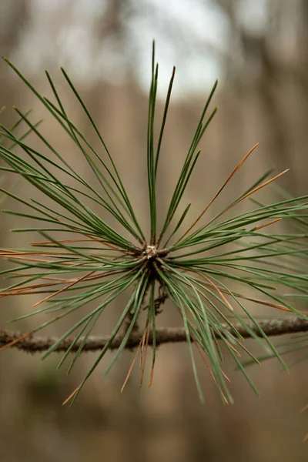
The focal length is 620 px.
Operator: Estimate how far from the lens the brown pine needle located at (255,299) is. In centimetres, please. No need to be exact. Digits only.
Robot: 32
